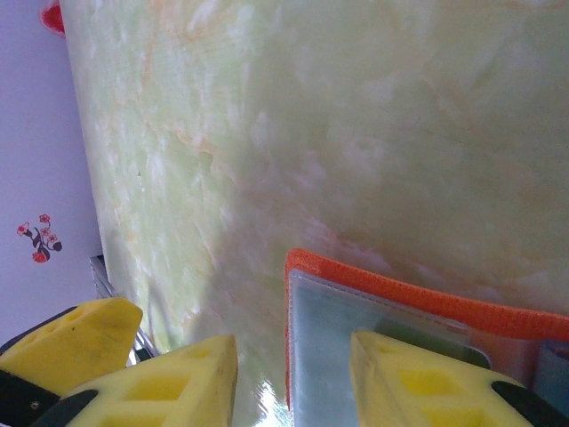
finger-to-card holder @ 390,307 gap (meters) = 0.028
